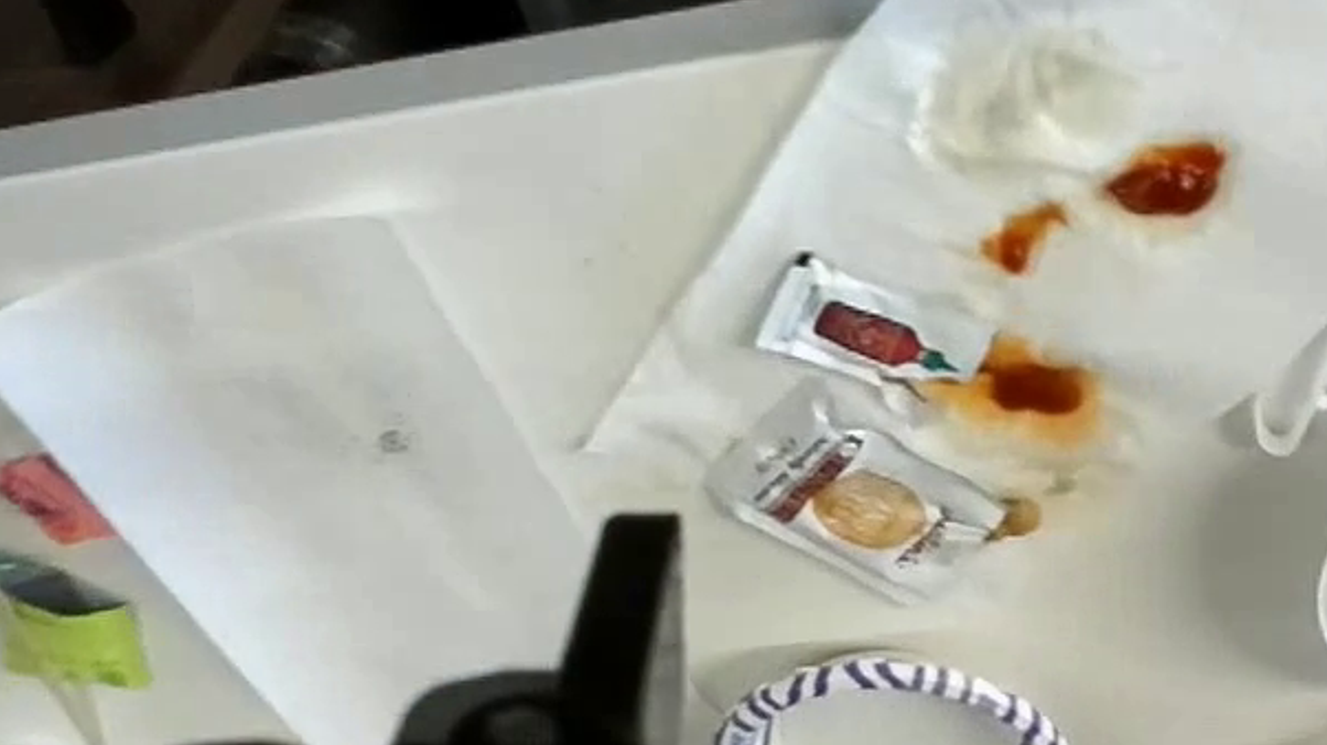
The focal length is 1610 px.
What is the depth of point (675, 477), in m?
0.60
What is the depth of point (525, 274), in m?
0.55
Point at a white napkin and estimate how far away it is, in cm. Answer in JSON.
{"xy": [1094, 27], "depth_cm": 47.2}
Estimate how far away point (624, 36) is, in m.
0.52
